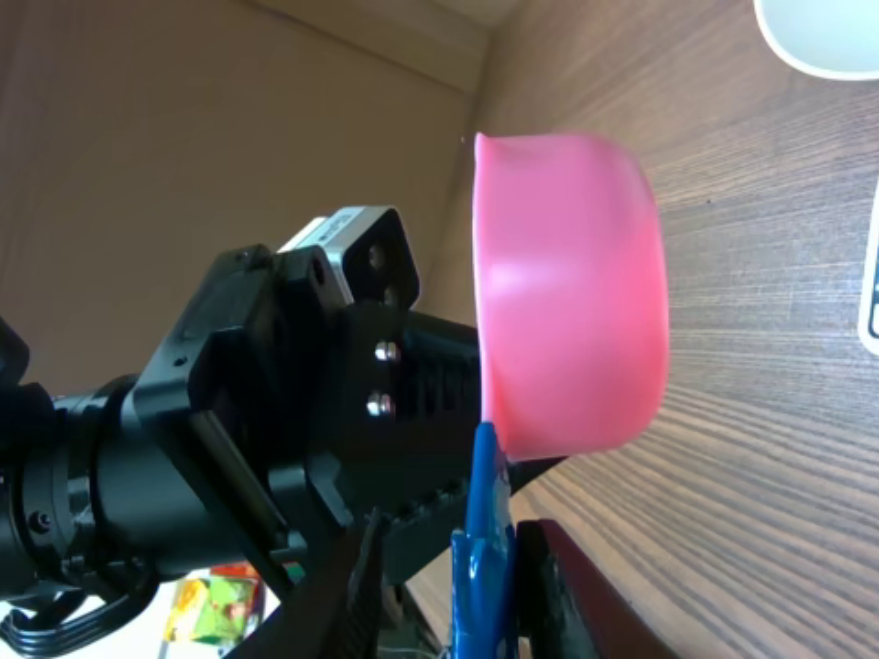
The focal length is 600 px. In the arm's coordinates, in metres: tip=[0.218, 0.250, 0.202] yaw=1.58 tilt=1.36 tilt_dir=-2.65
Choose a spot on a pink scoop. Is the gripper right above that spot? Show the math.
Pink scoop: pixel (570, 271)
Spot straight below the gripper: right of the picture
Offset right in the picture ≈ 0.023 m, after correcting for the viewing angle (in raw pixels, the point is left of the landing spot)
Offset up in the picture ≈ 0.043 m
Picture right, in the arm's axes = (cos(yaw), sin(yaw)) = (cos(1.58), sin(1.58)) = (-0.009, 1.000)
Picture up, in the arm's axes = (-sin(yaw), cos(yaw)) = (-1.000, -0.009)
Move = offset right × picture right + offset up × picture up = 0.023 × (-0.009, 1.000) + 0.043 × (-1.000, -0.009) = (-0.043, 0.023) m
Target = tip + move = (0.218, 0.250) + (-0.043, 0.023) = (0.175, 0.273) m
Length of the move = √((-0.043)² + 0.023²) = 0.049 m
Lined up (within 0.02 m)? 0.049 ≥ 0.02, so no
